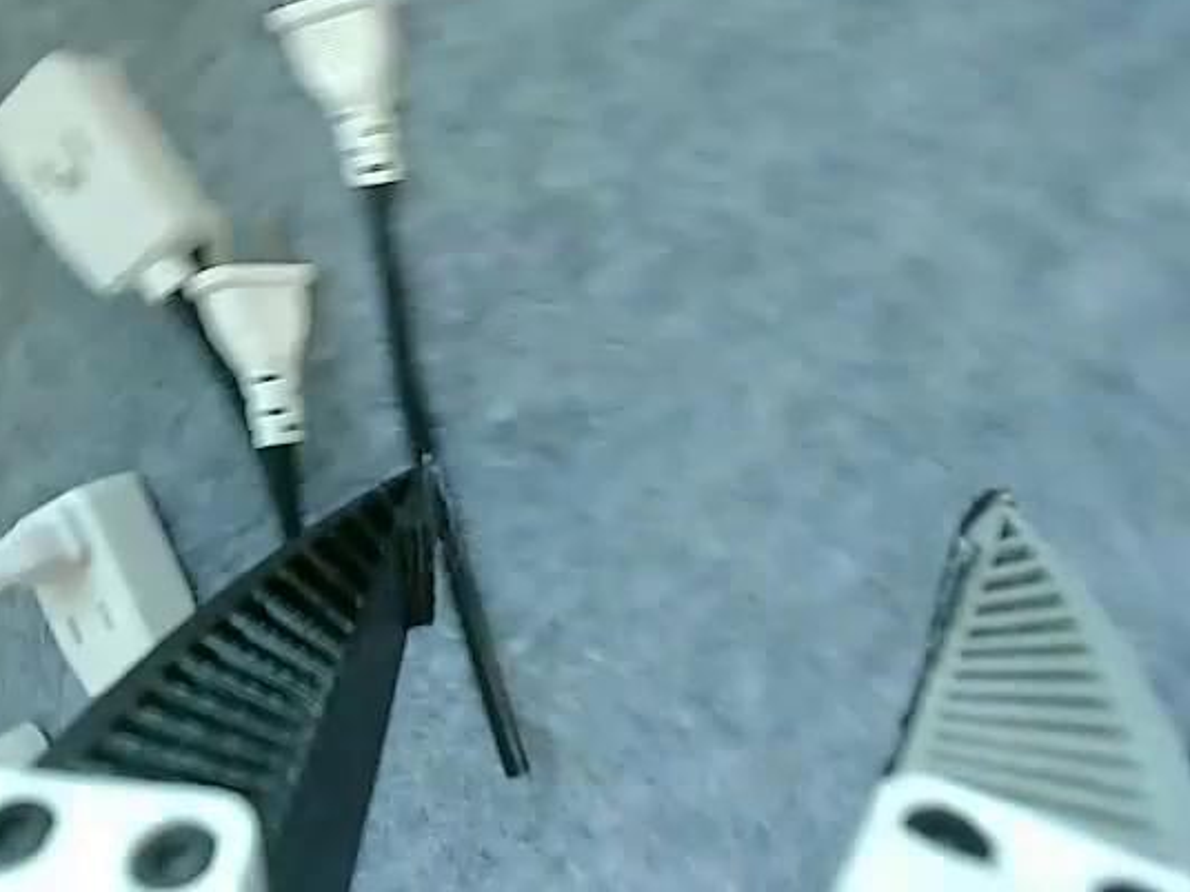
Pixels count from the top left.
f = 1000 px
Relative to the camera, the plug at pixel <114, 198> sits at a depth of 0.22 m.
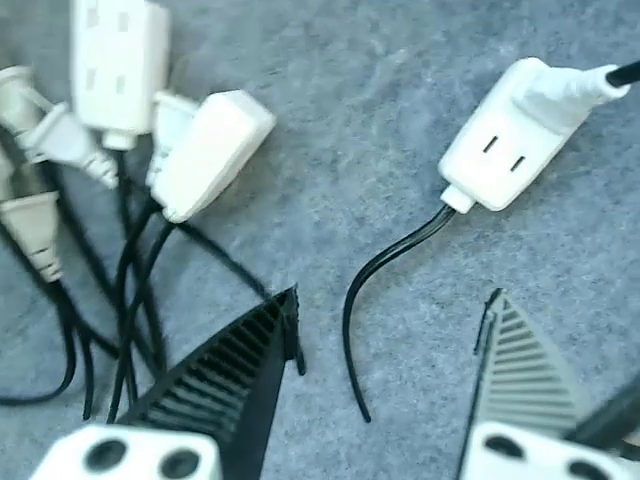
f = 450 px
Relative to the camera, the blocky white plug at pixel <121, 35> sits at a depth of 0.18 m.
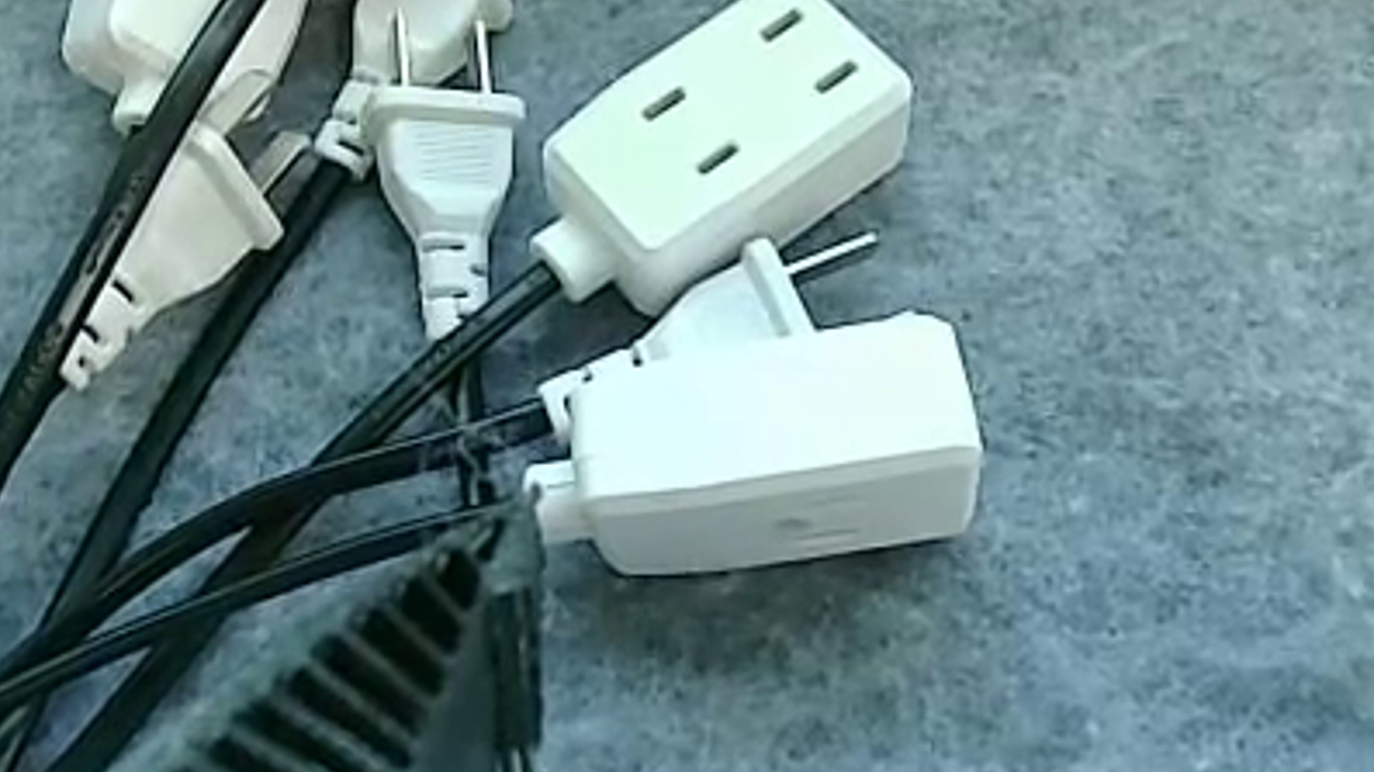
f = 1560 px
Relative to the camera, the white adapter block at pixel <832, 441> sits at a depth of 0.20 m.
